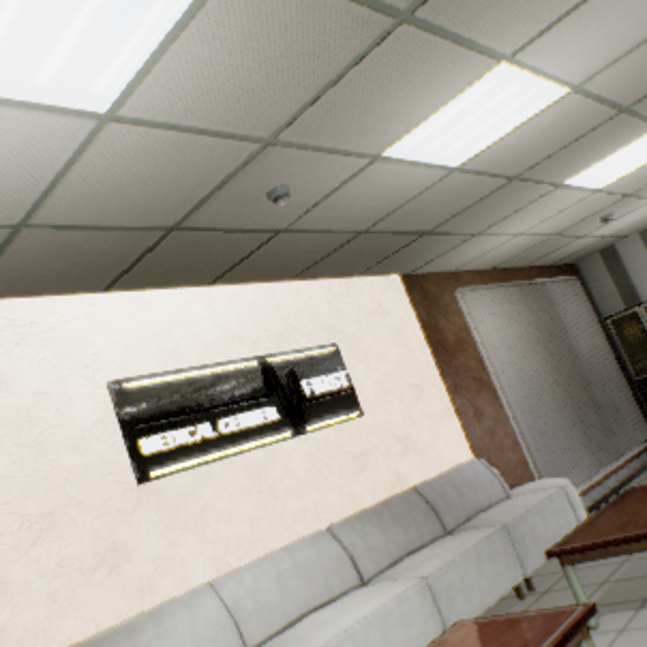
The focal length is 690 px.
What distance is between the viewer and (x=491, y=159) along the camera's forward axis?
537 centimetres

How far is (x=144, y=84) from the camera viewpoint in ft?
9.51

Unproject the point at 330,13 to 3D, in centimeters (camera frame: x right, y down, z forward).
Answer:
(3, -131, 292)

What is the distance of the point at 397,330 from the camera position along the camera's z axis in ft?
24.5

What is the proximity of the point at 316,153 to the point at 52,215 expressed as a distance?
155 centimetres

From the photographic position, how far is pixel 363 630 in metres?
4.26

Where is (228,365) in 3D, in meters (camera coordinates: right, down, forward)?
(-0.78, 0.34, 5.53)

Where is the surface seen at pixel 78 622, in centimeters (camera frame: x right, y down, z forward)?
(-146, 177, 400)

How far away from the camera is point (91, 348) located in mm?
4790

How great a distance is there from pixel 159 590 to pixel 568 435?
6.16m

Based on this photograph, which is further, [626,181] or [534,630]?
[626,181]

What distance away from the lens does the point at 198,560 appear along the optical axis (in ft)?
15.4

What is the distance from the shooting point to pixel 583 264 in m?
11.7

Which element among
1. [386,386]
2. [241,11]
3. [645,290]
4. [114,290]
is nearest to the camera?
[241,11]

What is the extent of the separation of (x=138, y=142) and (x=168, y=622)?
2847mm

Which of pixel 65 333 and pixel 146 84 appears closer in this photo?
pixel 146 84

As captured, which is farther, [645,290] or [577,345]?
[645,290]

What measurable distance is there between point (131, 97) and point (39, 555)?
272 centimetres

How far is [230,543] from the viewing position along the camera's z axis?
4.94 metres

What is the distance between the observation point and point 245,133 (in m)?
3.60

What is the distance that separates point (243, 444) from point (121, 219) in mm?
2111

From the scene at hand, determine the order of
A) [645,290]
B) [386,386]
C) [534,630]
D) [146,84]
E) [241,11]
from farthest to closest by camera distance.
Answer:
1. [645,290]
2. [386,386]
3. [534,630]
4. [146,84]
5. [241,11]

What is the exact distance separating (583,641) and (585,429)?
21.8ft
